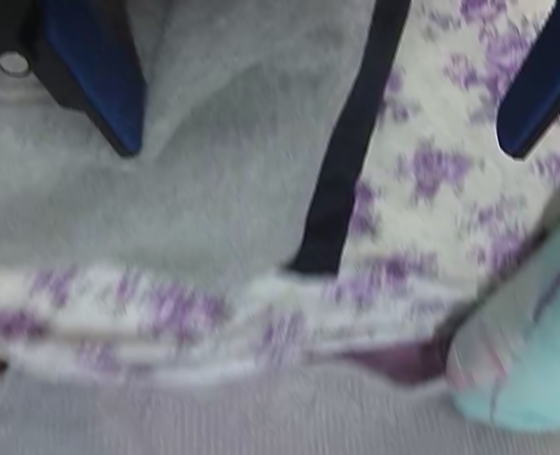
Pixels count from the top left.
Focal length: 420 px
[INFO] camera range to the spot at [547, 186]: 0.259 metres
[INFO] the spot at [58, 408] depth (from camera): 0.332 metres
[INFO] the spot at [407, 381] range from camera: 0.428 metres
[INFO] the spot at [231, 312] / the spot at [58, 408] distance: 0.197 metres
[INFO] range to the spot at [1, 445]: 0.298 metres
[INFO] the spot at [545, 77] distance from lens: 0.076 metres
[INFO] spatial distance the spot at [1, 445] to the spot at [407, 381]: 0.434 metres
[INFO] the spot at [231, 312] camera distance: 0.337 metres
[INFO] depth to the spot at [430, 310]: 0.389 metres
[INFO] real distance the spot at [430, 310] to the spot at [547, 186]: 0.178 metres
